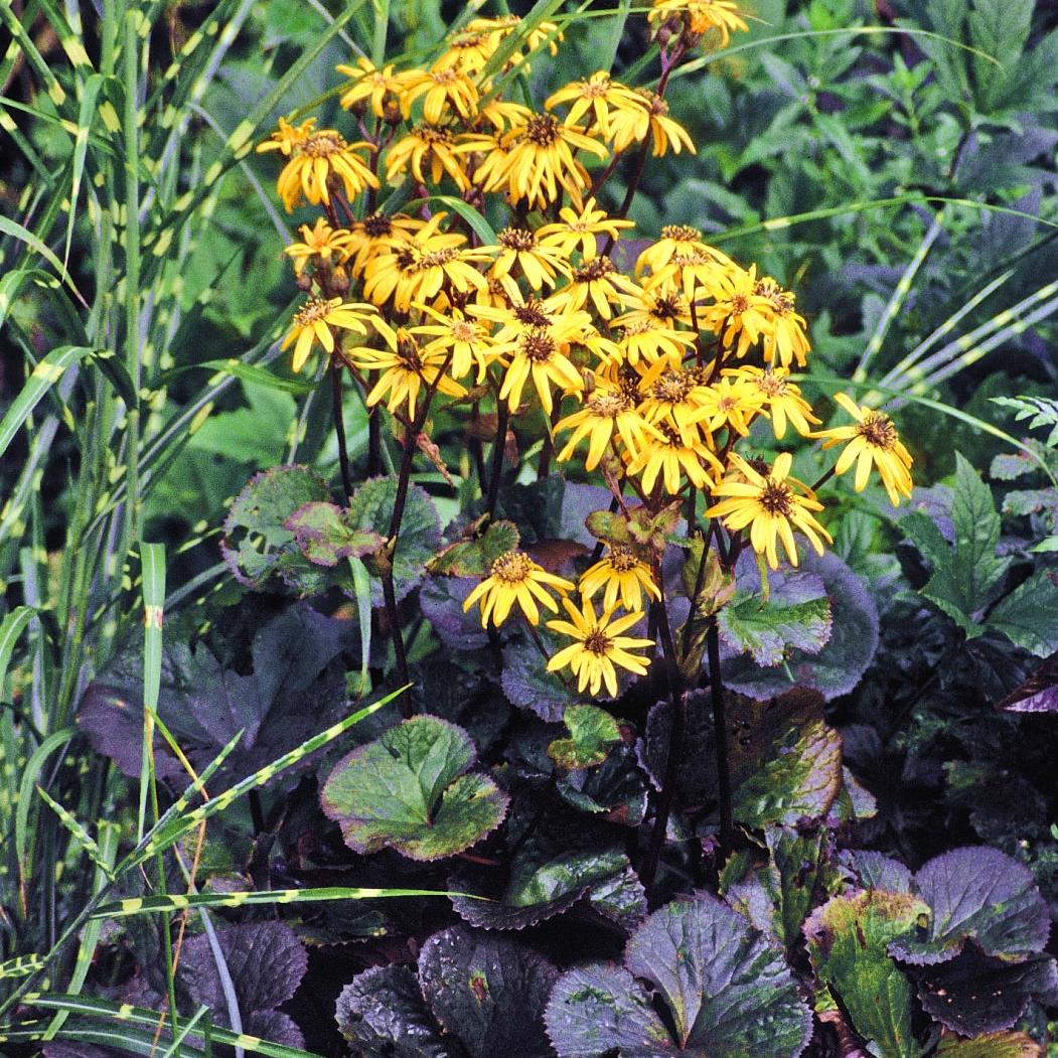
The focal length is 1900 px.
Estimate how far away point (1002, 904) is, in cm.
130.1
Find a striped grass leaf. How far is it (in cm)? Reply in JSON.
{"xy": [260, 898], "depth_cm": 115.5}
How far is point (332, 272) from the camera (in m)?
1.27
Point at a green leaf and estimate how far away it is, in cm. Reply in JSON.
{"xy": [414, 792], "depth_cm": 126.5}
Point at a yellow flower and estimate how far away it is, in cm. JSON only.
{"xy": [539, 161], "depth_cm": 125.8}
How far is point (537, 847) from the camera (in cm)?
127.5
